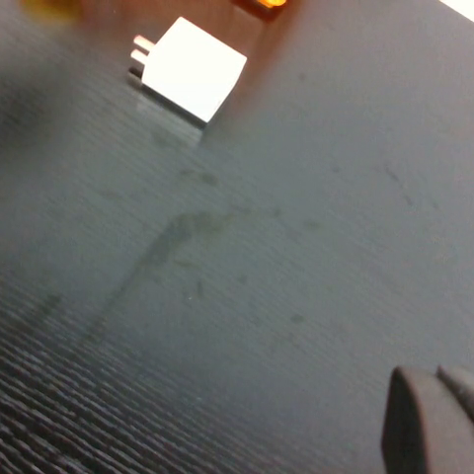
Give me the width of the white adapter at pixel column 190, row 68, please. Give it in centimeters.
~7.1 cm

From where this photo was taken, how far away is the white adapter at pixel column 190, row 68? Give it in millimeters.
~393 mm

